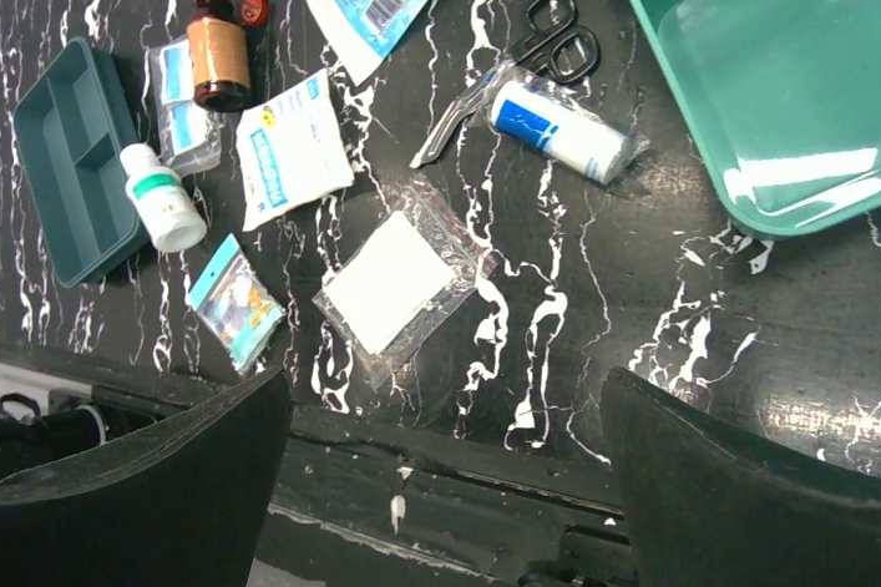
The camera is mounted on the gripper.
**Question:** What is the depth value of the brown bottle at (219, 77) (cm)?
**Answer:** approx. 42.0 cm

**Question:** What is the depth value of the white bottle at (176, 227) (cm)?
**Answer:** approx. 45.8 cm

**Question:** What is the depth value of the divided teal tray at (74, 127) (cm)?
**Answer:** approx. 56.7 cm

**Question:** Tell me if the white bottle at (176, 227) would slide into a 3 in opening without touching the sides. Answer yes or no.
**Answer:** yes

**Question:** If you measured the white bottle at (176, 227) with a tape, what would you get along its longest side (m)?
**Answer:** approx. 0.106 m

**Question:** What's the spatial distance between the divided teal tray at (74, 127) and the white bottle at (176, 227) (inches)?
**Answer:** approx. 9.2 in

